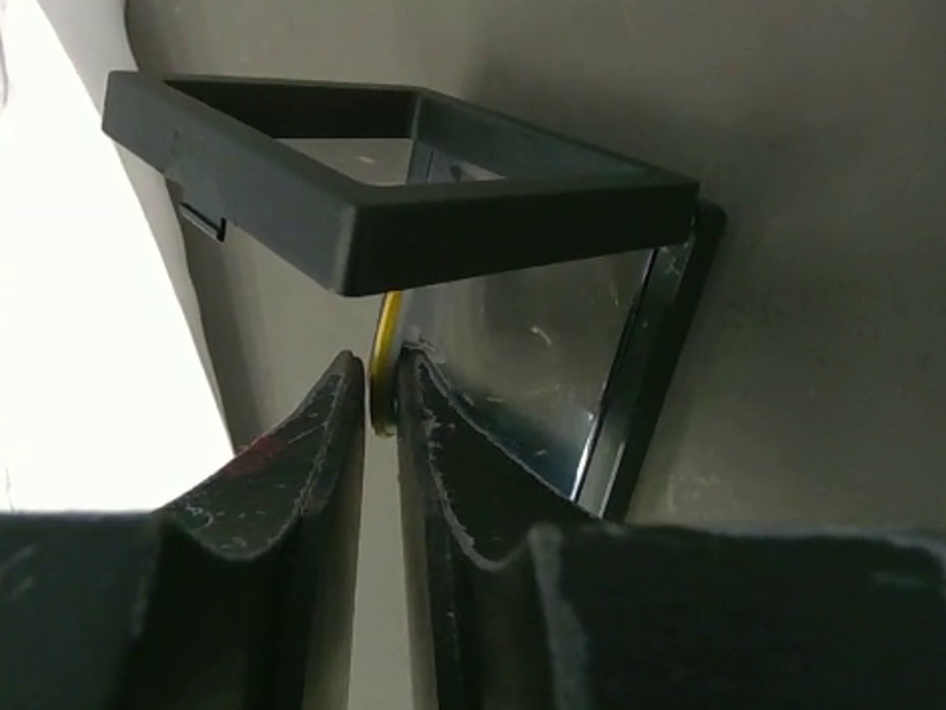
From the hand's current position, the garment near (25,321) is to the left.
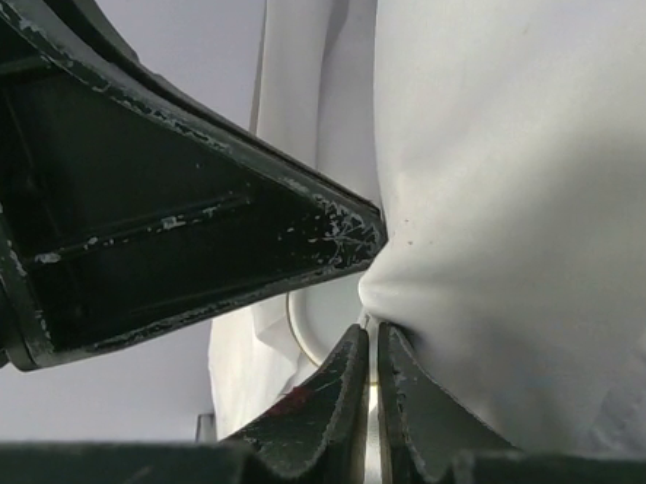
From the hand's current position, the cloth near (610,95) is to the right.
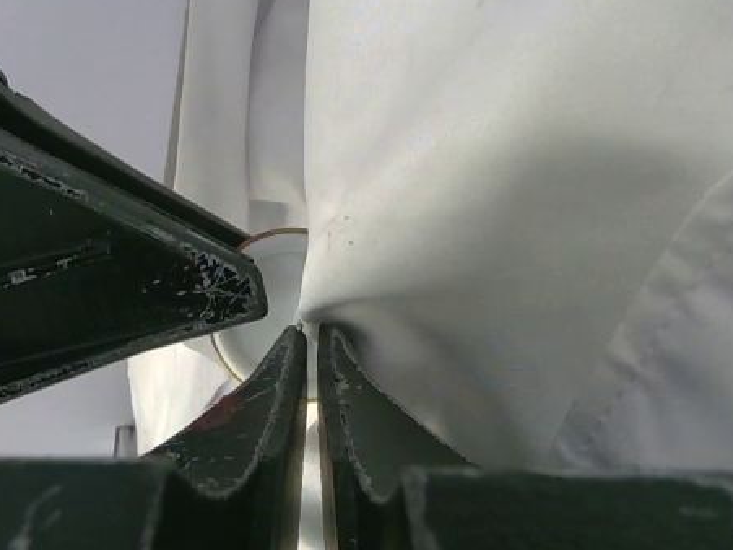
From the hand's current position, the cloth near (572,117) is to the right.
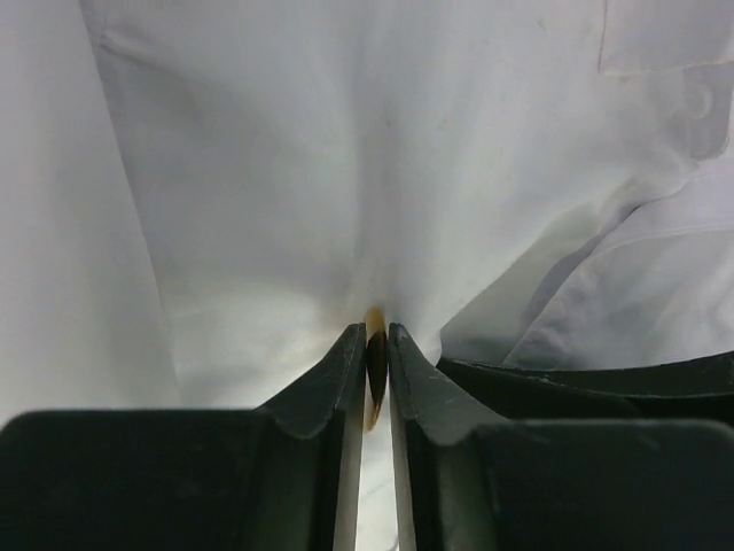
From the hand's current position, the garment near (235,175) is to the left.
